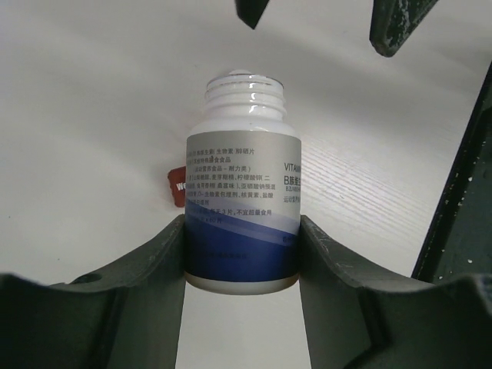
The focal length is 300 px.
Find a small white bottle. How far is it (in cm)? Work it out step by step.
Position in the image: (243, 153)
Edge pixels: (240, 294), (245, 71)
Apparent span = √((245 - 240)² + (294 - 71)²) = 223 px
Real span ≈ 8.7 cm
Depth = focal length · real span / apparent span = 300 · 8.7 / 223 = 11.7 cm
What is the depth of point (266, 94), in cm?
12.1
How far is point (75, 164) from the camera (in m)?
0.321
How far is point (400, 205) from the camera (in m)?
0.329
